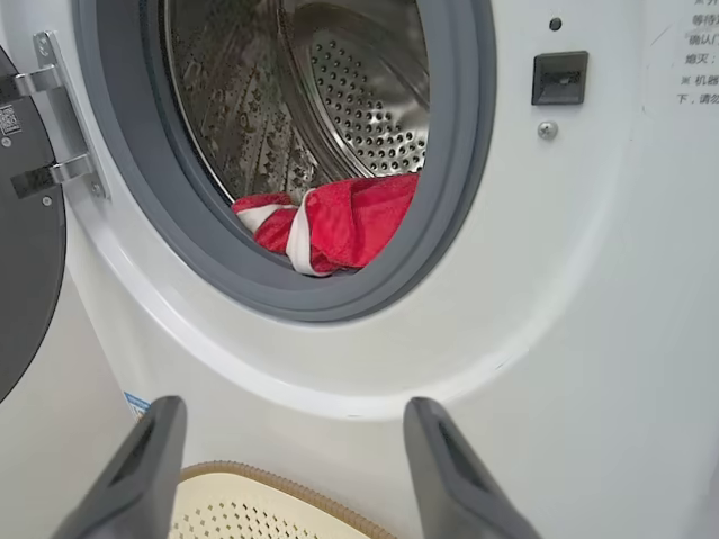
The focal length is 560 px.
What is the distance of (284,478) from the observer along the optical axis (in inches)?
20.93

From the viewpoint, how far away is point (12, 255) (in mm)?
448

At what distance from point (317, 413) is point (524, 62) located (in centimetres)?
29.8

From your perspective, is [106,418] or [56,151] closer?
[56,151]

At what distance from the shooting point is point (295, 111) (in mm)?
692

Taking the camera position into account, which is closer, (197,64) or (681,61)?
(681,61)

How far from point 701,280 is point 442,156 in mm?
132

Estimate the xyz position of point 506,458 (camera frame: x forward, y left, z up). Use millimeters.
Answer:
(362, -94, -123)

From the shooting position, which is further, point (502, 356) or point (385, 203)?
point (385, 203)

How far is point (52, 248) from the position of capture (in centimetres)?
47.7

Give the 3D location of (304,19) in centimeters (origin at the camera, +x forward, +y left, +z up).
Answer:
(70.1, 7.0, 30.5)

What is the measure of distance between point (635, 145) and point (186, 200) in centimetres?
35.5

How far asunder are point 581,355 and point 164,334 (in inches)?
15.02

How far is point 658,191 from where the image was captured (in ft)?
0.827

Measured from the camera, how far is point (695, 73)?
228 millimetres

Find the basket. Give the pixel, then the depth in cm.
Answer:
(332,515), 46.3 cm

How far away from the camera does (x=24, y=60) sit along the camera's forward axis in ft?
1.462

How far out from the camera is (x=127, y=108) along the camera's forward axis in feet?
1.484
